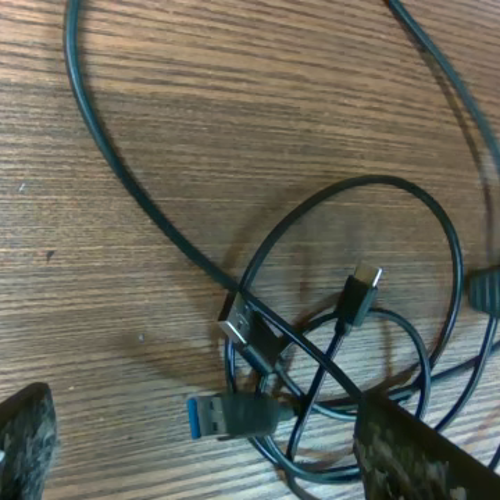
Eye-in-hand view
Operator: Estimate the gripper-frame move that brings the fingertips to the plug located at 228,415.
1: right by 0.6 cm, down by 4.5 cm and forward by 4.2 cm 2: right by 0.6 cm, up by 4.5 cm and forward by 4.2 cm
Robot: 1
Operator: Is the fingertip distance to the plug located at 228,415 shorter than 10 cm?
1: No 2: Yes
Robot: 2
